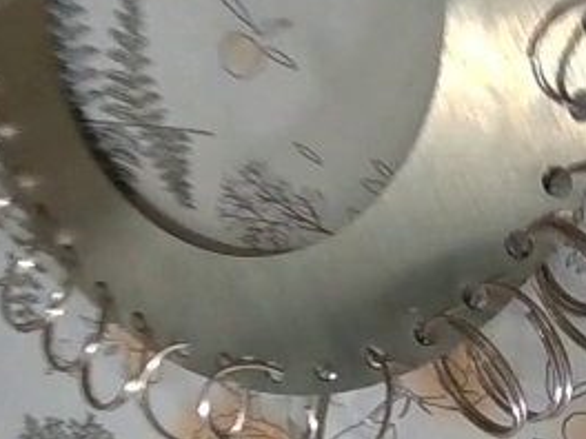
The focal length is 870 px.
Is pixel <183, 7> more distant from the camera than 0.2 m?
no

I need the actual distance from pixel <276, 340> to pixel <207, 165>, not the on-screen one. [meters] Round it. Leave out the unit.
0.04

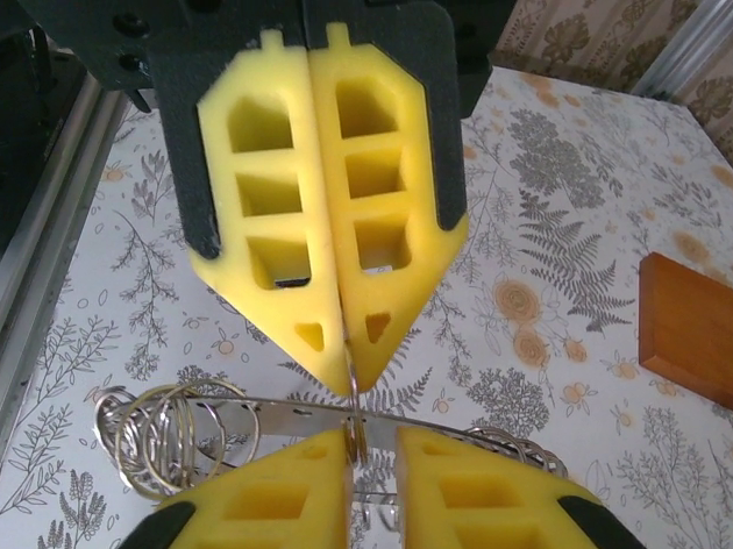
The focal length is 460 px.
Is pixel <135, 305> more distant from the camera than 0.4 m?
no

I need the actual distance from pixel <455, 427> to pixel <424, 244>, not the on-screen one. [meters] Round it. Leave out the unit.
0.24

